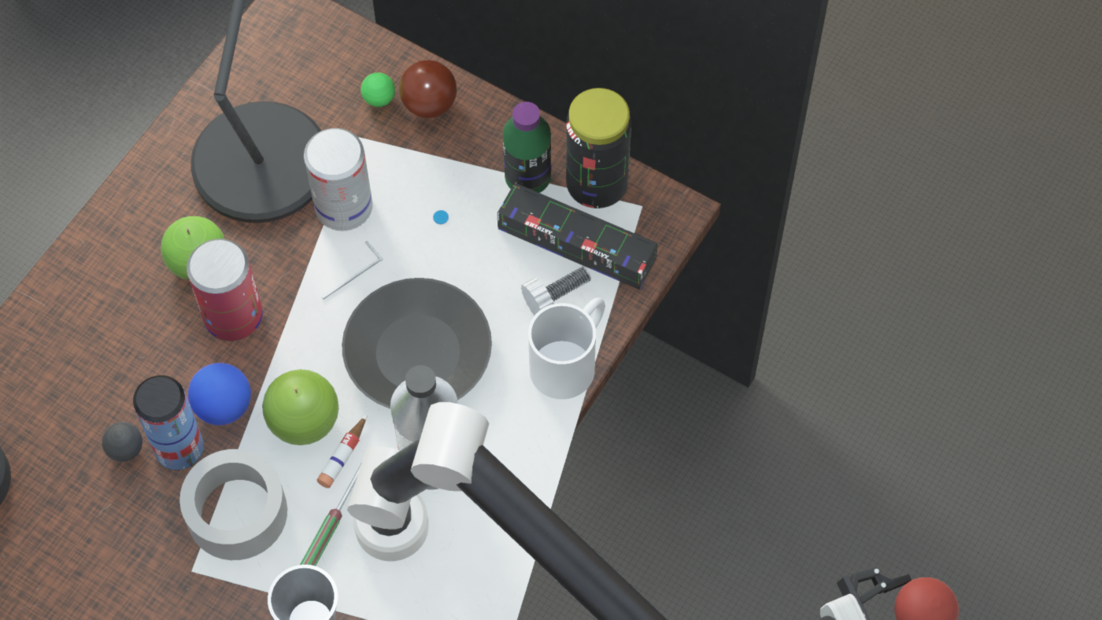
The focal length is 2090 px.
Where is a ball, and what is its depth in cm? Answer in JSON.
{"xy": [427, 89], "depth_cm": 238.6}
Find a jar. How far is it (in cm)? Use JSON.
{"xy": [597, 148], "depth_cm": 226.3}
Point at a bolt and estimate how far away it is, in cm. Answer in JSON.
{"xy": [553, 291], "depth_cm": 229.8}
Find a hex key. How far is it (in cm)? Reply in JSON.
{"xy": [359, 273], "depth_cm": 234.2}
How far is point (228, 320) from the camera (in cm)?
226.1
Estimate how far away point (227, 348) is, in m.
2.31
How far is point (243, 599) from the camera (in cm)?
217.4
